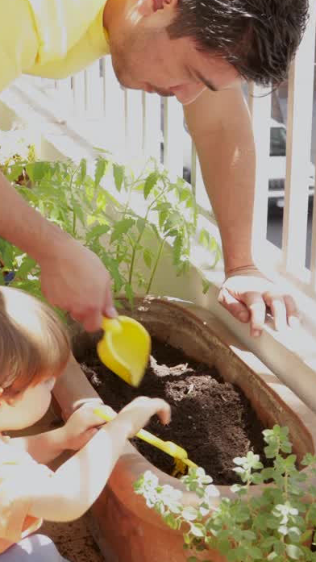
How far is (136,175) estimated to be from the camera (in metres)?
3.03

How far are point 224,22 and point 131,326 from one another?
0.72 m

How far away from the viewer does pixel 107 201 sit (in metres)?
2.88

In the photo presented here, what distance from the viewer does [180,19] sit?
4.72 feet

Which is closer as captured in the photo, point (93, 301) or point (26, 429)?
point (93, 301)

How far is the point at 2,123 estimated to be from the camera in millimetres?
4253

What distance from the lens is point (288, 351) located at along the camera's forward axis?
2109 mm

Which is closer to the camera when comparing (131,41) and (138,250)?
(131,41)

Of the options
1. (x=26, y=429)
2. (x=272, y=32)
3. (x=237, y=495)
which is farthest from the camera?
(x=26, y=429)

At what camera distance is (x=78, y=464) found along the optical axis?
1668 mm

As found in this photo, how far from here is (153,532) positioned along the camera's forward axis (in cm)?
181

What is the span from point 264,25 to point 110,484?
3.02 feet

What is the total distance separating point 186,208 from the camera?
2.46 m

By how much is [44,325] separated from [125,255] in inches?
31.9

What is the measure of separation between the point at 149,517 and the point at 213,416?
40 centimetres

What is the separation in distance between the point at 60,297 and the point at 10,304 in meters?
0.09

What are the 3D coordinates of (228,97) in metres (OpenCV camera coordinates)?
(0.14, -0.36, 1.98)

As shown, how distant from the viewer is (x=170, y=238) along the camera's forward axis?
2755 mm

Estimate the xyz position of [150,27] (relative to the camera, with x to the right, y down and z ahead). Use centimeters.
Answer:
(-1, -37, 147)

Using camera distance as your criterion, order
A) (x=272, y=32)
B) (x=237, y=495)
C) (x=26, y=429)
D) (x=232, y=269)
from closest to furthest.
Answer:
(x=272, y=32), (x=237, y=495), (x=232, y=269), (x=26, y=429)

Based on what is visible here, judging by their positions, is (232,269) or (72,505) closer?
(72,505)

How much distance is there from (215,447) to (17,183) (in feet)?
5.42

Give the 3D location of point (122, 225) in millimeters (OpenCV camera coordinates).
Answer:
(-79, -126, 2291)
